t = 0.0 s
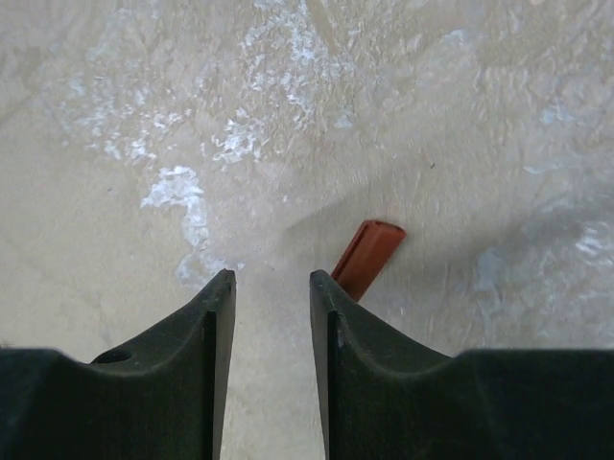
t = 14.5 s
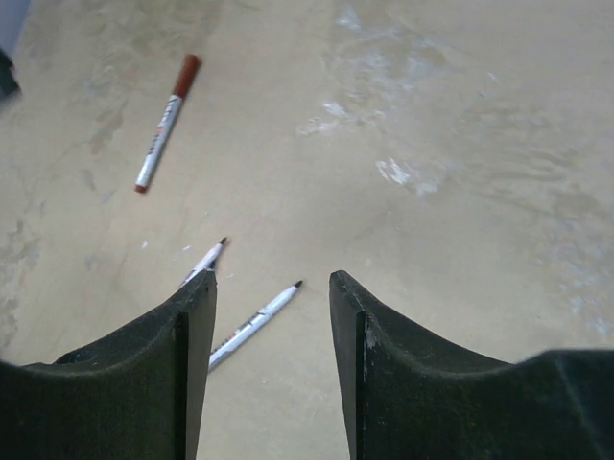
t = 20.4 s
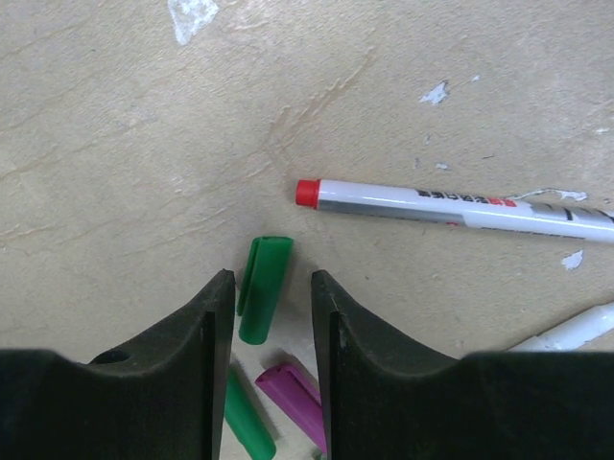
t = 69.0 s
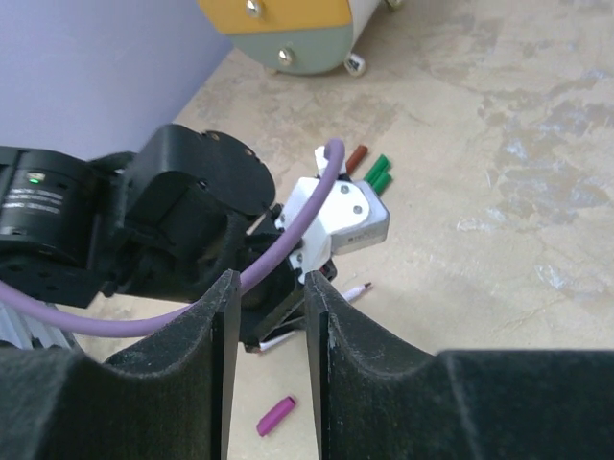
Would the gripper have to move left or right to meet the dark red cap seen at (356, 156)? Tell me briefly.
Looks like right.
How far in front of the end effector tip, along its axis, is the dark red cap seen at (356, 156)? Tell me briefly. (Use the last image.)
Approx. 0.283 m.
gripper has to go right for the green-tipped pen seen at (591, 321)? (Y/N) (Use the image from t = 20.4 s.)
Y
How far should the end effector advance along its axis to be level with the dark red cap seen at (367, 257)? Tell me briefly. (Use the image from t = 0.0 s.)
Roughly 0.006 m ahead of the tips.
